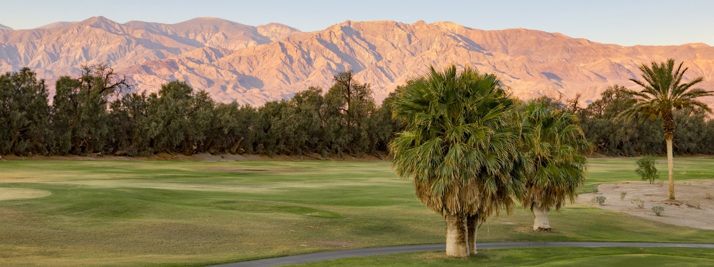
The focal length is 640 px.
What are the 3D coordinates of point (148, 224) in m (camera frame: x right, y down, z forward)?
(-9.72, 4.25, 29.67)

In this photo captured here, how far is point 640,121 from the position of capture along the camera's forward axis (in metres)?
54.2

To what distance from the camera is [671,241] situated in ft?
108

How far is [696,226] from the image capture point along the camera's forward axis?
39.2 m

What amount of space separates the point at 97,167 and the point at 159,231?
1854 inches

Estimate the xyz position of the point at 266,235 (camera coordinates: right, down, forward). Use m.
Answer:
(-4.25, 4.78, 29.91)

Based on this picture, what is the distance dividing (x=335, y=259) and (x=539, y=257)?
8.52 meters

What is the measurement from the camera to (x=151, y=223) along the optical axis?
98.5 feet

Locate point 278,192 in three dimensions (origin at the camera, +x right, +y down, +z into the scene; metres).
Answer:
(-6.05, 4.56, 49.16)

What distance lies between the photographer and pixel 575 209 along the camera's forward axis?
43.7 metres

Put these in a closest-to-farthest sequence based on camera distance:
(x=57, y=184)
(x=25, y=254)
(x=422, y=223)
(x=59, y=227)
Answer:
1. (x=25, y=254)
2. (x=59, y=227)
3. (x=422, y=223)
4. (x=57, y=184)

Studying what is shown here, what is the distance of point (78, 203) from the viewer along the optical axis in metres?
33.4

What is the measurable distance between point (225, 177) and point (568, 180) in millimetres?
41071

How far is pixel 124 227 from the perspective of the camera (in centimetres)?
2889

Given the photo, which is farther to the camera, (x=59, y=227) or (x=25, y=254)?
(x=59, y=227)

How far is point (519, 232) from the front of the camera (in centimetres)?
3416

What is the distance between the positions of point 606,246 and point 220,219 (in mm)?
19073

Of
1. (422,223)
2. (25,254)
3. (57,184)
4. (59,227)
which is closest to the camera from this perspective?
(25,254)

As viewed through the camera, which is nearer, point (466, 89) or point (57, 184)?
point (466, 89)

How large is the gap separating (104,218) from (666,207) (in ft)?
126

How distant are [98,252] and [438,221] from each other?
19037 millimetres

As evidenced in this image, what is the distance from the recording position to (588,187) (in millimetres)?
59656

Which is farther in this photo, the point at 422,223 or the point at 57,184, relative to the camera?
the point at 57,184
